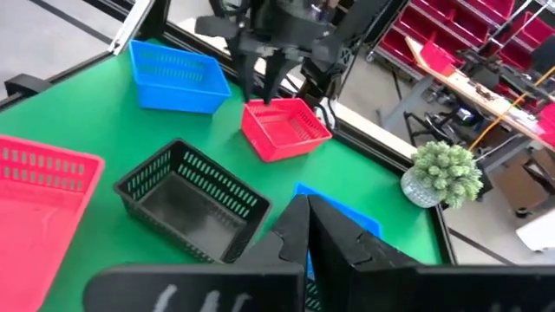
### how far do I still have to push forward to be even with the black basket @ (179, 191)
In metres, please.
The black basket @ (179, 191) is 0.238 m ahead.

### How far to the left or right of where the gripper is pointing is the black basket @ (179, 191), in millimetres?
Around 142 mm left.

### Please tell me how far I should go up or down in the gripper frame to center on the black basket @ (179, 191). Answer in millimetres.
It's 116 mm down in the gripper's frame.

